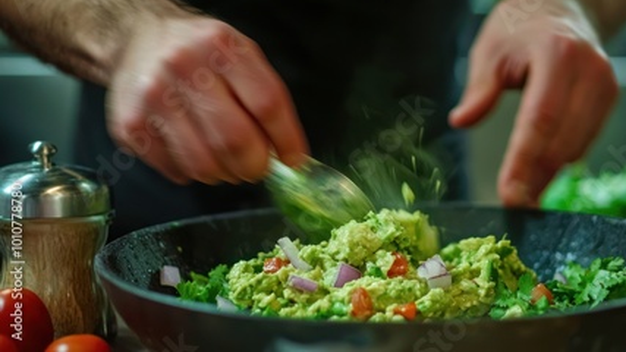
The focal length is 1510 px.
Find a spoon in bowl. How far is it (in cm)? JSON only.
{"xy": [315, 197], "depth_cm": 93.9}
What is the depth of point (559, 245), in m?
0.973
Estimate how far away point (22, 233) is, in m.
0.898
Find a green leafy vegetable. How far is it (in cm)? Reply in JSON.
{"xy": [581, 288], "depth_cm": 89.2}
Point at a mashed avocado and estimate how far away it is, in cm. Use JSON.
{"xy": [378, 275], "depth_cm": 86.4}
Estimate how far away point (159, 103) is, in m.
0.832
